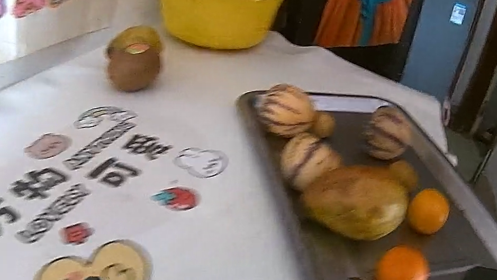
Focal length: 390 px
With the gripper at the image centre, which of its sides is more likely to bump the metal tray at column 470, row 241, left or right? Return JSON. Answer: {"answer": "right"}
If the frame stays fixed, which way must the picture move to put the large yellow-brown fruit at column 361, row 202 in the centre, left or right? Return JSON. Answer: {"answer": "left"}
